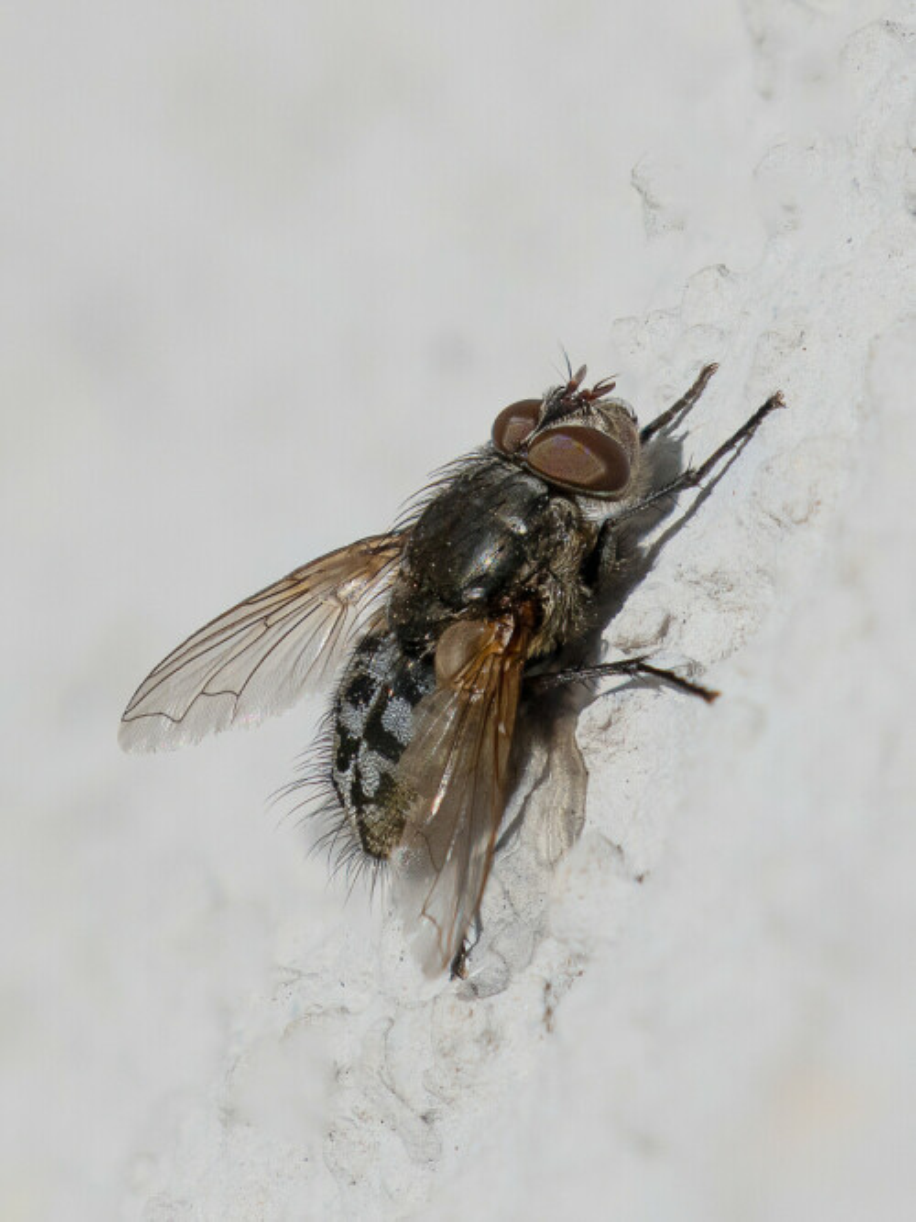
How long is the fly physically? Give it in centimeters.
Around 1 centimeter

How far is the fly from where the picture was taken? Give it in centimeters.
Around 4 centimeters

